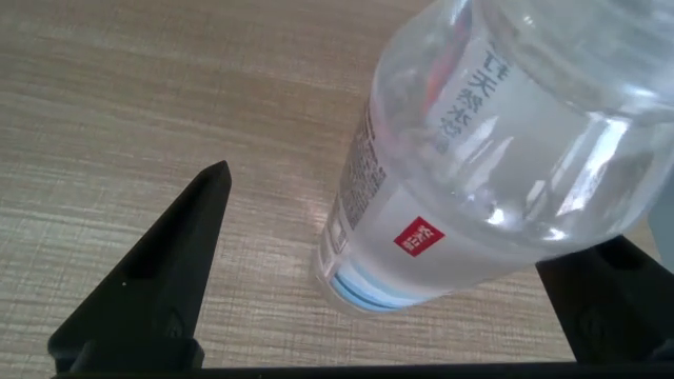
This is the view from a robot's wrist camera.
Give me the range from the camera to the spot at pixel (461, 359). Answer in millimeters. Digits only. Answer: 198
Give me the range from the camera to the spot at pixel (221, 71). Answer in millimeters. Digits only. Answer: 239
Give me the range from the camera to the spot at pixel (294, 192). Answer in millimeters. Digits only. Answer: 217
